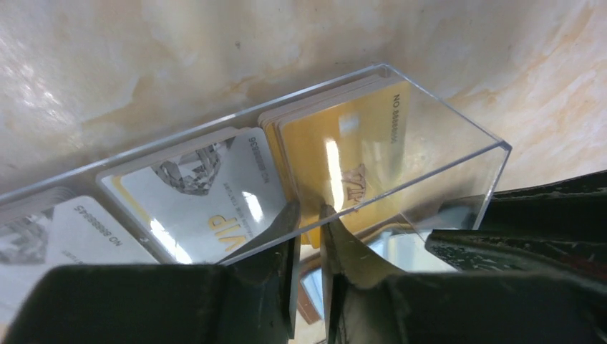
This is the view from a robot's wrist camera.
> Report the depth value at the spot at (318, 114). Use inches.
approximately 4.7 in
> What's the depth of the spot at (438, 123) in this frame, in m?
approximately 0.170 m
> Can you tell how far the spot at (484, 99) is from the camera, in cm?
approximately 17.1 cm
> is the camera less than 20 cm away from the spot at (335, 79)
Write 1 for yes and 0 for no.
1
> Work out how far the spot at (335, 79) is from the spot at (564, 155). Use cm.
approximately 24.1 cm
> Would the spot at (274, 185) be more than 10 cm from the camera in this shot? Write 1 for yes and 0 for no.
1
